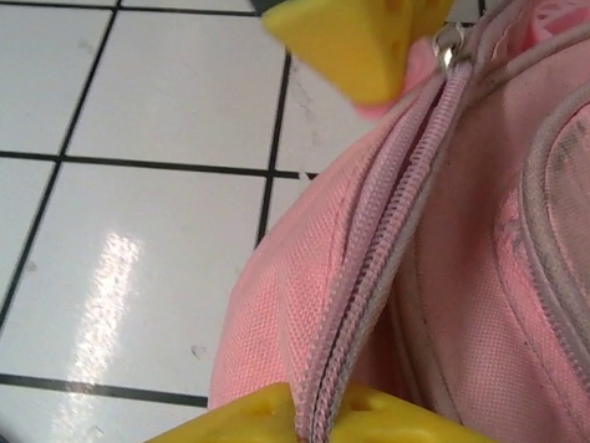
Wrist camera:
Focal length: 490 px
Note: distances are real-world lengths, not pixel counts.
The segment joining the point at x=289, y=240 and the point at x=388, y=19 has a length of 0.062 m.
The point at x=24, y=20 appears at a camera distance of 0.271 m.
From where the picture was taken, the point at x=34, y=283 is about 0.203 m away.
